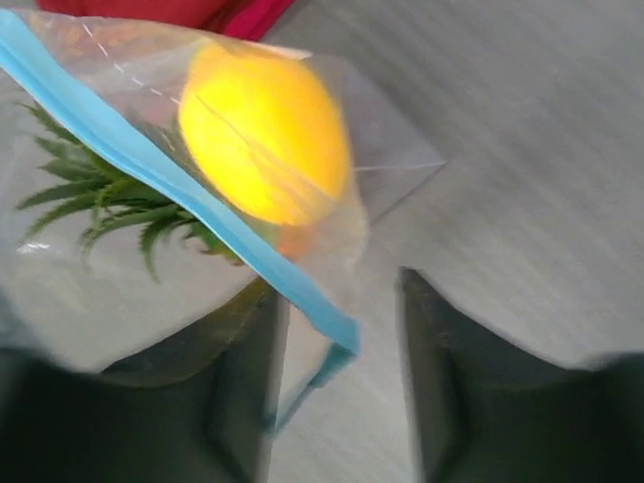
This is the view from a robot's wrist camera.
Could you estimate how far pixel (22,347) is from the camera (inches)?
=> approximately 18.2 in
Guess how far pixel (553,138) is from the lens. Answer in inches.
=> approximately 12.4 in
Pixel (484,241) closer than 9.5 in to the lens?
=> no
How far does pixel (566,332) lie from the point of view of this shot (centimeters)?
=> approximately 32.2 cm
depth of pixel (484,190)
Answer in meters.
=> approximately 0.330 m
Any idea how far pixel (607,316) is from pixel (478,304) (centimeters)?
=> approximately 8.2 cm
